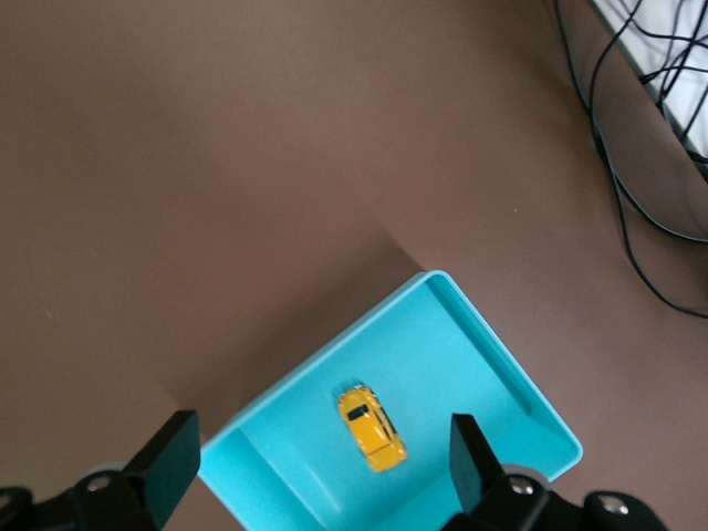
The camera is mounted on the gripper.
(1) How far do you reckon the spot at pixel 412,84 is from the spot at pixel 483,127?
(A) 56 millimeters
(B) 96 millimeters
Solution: B
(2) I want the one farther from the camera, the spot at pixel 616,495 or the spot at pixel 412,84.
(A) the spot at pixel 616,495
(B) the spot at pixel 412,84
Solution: B
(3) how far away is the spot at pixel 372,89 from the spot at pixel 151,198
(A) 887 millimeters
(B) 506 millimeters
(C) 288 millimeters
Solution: C
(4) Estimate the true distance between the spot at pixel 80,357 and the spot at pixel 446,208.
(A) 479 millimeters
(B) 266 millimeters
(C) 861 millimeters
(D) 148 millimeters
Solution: A
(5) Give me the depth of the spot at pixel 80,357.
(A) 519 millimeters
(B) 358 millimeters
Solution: A
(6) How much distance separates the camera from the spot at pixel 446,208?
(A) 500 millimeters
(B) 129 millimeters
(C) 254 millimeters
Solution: A
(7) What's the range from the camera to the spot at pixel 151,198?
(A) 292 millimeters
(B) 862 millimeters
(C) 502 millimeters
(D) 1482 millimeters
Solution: C
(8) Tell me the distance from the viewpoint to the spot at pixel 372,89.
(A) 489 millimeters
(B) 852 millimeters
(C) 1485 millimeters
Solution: A
